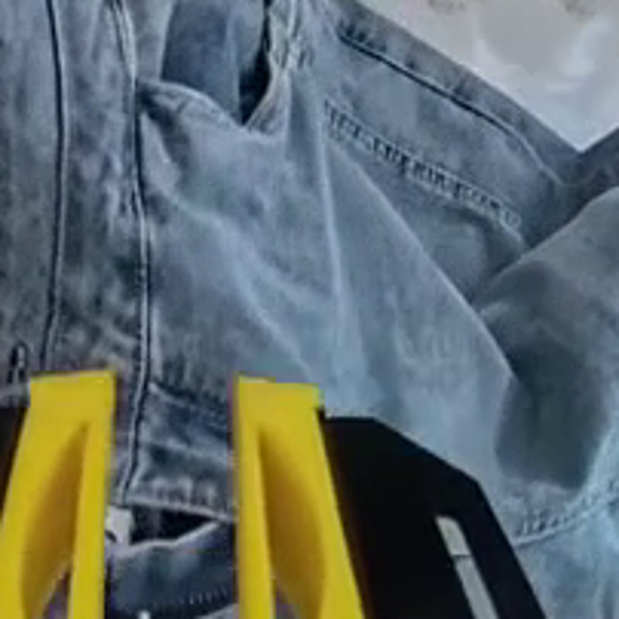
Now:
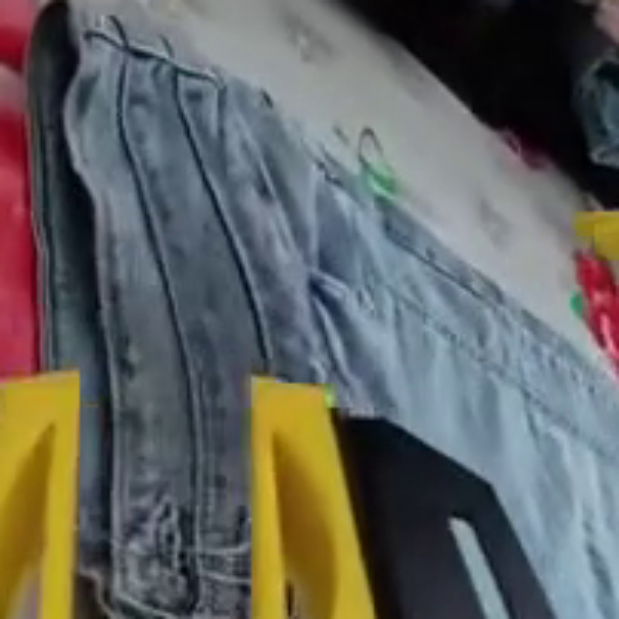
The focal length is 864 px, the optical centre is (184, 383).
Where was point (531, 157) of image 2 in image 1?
out of view
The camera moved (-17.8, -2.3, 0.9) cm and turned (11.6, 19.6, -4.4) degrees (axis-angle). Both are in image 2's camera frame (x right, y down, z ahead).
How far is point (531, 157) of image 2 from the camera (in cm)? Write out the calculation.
Match in image 1: out of view, so can't triangulate
Depth ≈ 86.4 cm
